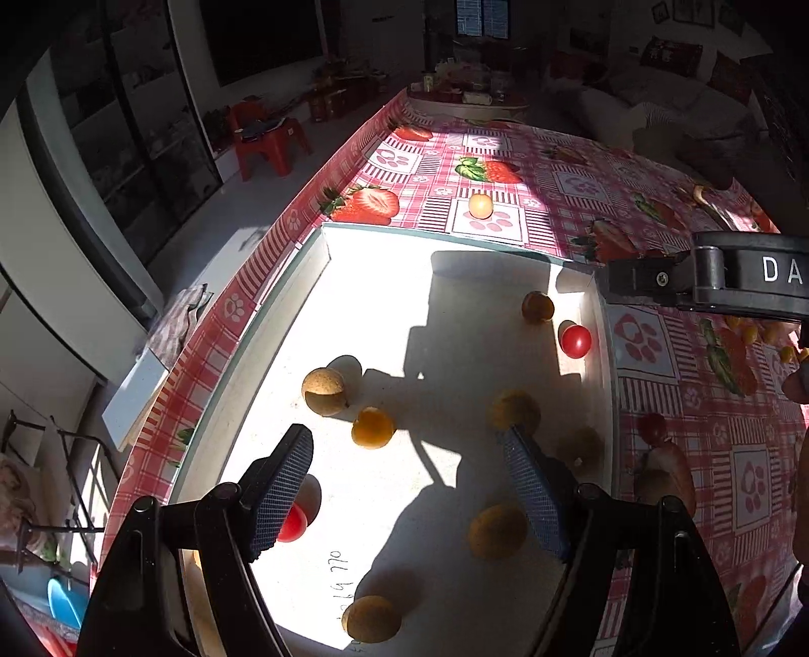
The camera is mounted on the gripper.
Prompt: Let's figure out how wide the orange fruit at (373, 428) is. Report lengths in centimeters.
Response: 2.0 centimeters

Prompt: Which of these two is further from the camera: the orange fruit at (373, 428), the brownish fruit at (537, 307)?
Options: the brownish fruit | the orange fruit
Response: the brownish fruit

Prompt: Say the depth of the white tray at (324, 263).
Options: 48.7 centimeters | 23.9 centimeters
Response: 23.9 centimeters

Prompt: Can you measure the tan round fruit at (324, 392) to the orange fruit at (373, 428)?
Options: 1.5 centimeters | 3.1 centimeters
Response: 3.1 centimeters

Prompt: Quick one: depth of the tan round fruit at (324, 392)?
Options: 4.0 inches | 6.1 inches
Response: 6.1 inches

